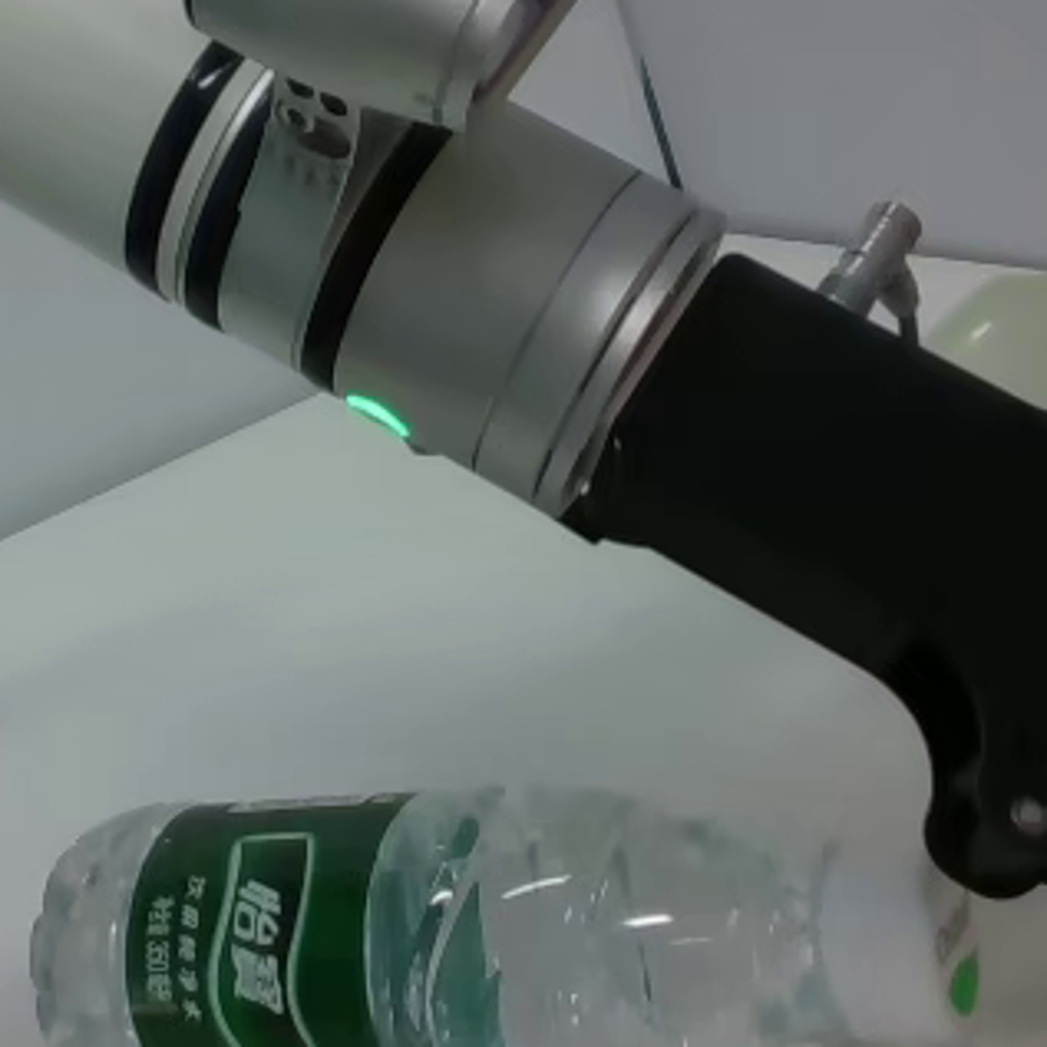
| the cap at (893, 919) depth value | 0.325m. |
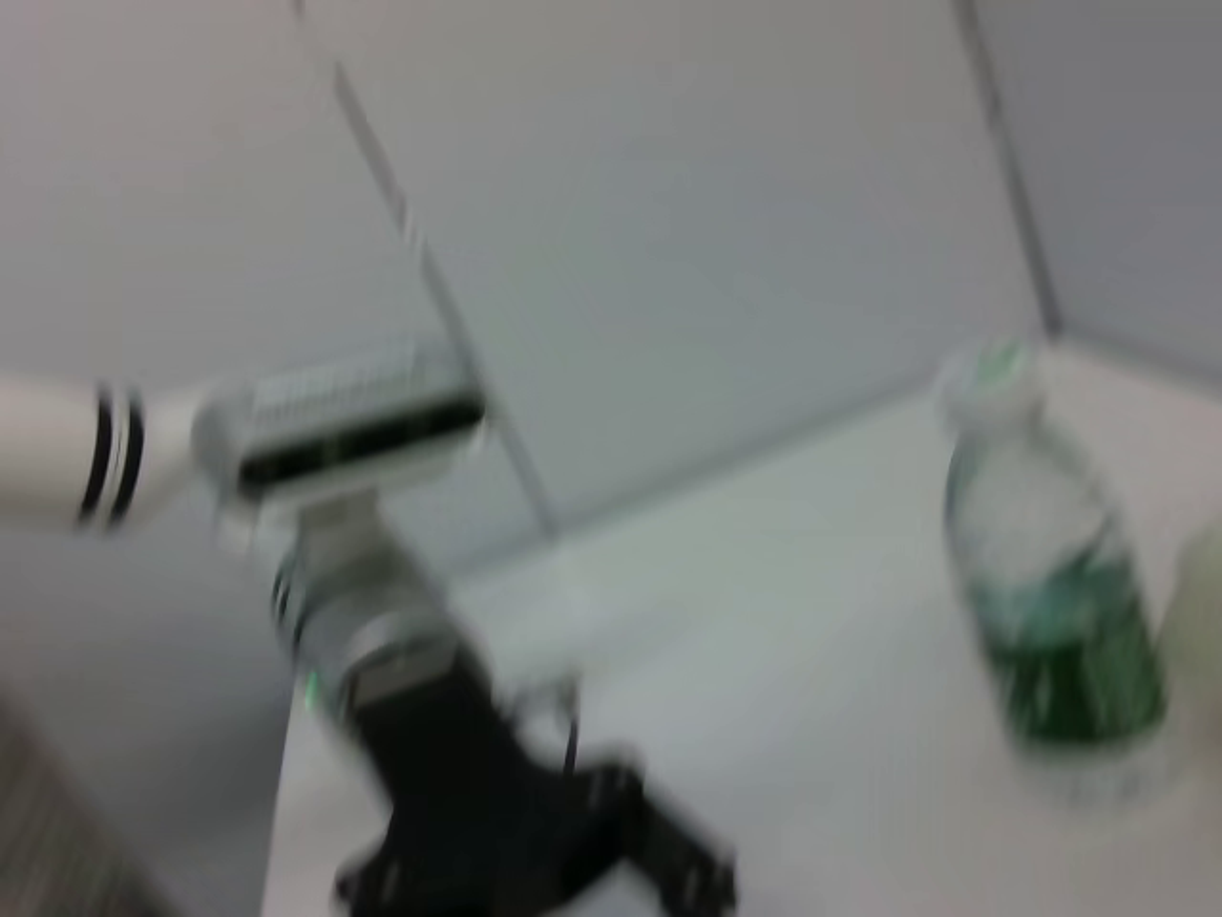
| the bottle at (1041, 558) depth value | 0.380m. |
